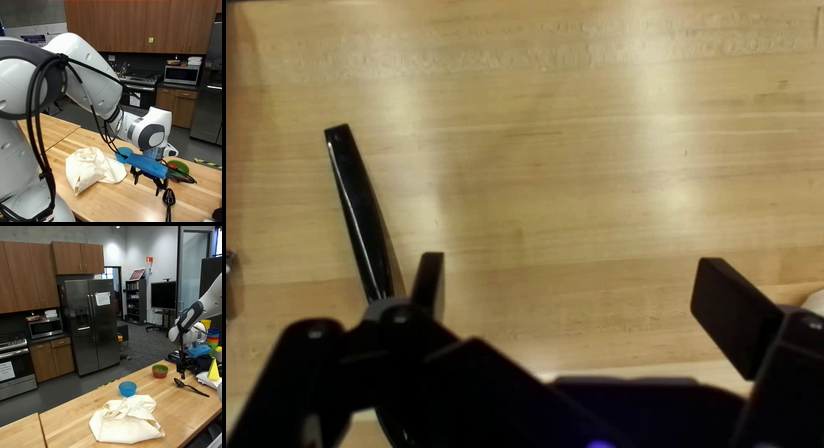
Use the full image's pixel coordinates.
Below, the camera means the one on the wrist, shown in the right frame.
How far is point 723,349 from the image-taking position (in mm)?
146

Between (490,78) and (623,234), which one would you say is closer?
(490,78)

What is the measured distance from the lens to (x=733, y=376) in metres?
0.348

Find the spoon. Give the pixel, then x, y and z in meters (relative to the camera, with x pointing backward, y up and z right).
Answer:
[357,206], at (-0.291, 0.012, -0.109)

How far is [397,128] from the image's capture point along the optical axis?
0.977ft

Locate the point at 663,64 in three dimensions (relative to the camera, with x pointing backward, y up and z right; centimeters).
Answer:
(-30.9, 10.5, 9.0)

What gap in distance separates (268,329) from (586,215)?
0.237 metres

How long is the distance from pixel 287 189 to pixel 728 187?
300mm

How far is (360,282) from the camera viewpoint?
12.21 inches

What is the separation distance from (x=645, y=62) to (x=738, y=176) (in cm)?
10.0

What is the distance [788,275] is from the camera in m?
0.340

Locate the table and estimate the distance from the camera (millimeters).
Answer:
[587,187], 316 millimeters

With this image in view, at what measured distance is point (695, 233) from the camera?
328 millimetres

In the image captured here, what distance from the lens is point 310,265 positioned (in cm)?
30.5

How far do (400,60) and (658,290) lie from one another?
237mm

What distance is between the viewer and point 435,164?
11.96 inches

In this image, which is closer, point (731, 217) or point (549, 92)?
point (549, 92)

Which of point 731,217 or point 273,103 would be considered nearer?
point 273,103

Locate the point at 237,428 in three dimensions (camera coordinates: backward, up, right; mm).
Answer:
(-74, -35, -49)
